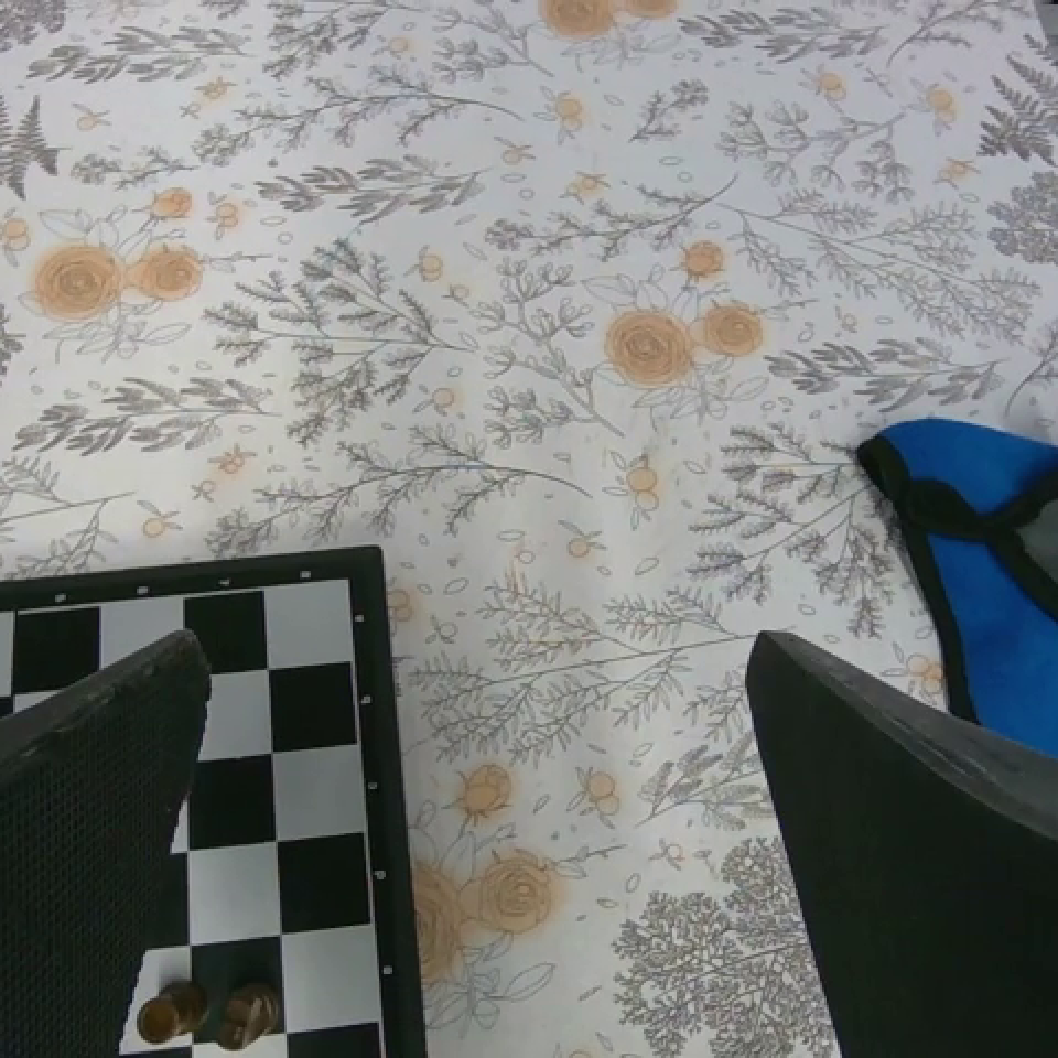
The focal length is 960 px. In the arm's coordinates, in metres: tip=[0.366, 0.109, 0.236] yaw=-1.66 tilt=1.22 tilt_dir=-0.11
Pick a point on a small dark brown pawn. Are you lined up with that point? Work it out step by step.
Small dark brown pawn: at (175, 1012)
Going straight down, the gripper lands at: (463, 793)
Offset right in the picture ≈ -0.092 m
Offset up in the picture ≈ -0.071 m
Picture right, in the arm's axes = (cos(yaw), sin(yaw)) = (cos(-1.66), sin(-1.66)) = (-0.089, -0.996)
Picture up, in the arm's axes = (-sin(yaw), cos(yaw)) = (0.996, -0.089)
Move = offset right × picture right + offset up × picture up = -0.092 × (-0.089, -0.996) + (-0.071) × (0.996, -0.089) = (-0.063, 0.098) m
New position = tip + move = (0.366, 0.109) + (-0.063, 0.098) = (0.303, 0.207) m
Length of the move = √((-0.063)² + 0.098²) = 0.117 m
Lined up (within 0.02 m)? 0.117 ≥ 0.02, so no
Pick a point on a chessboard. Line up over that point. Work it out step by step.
Chessboard: at (285, 865)
Going straight down, the gripper lands at: (463, 793)
Offset right in the picture ≈ -0.063 m
Offset up in the picture ≈ -0.026 m
Picture right, in the arm's axes = (cos(yaw), sin(yaw)) = (cos(-1.66), sin(-1.66)) = (-0.089, -0.996)
Picture up, in the arm's axes = (-sin(yaw), cos(yaw)) = (0.996, -0.089)
Move = offset right × picture right + offset up × picture up = -0.063 × (-0.089, -0.996) + (-0.026) × (0.996, -0.089) = (-0.020, 0.065) m
New position = tip + move = (0.366, 0.109) + (-0.020, 0.065) = (0.346, 0.174) m
Length of the move = √((-0.020)² + 0.065²) = 0.068 m
Lined up to begin with (within 0.02 m)? 0.068 ≥ 0.02, so no
